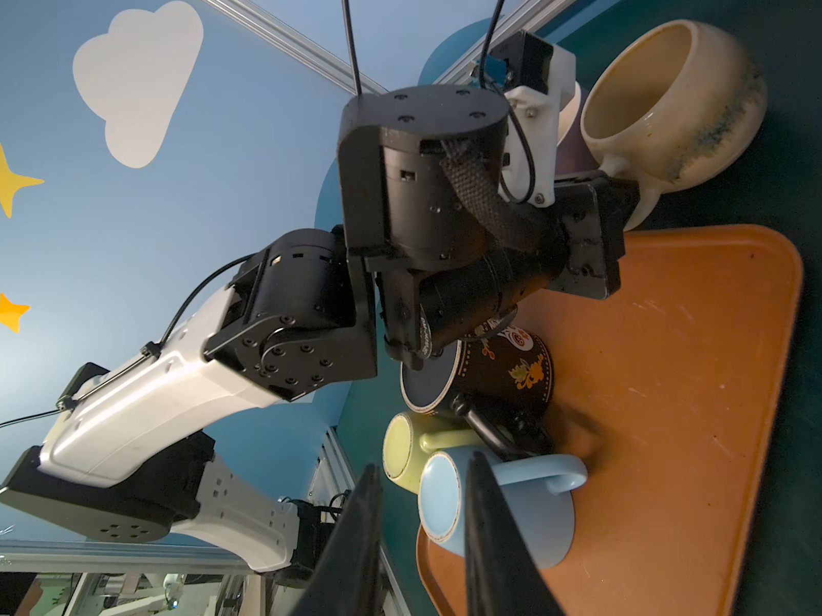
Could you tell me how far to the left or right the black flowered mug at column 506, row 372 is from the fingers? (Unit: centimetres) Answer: Right by 9.0cm
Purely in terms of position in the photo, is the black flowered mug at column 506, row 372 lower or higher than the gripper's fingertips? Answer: Higher
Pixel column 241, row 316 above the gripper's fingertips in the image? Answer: Yes
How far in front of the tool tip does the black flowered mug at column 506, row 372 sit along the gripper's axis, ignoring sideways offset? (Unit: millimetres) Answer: 182mm
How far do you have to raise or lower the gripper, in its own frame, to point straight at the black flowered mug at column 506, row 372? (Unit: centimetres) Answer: Down by 11.2cm
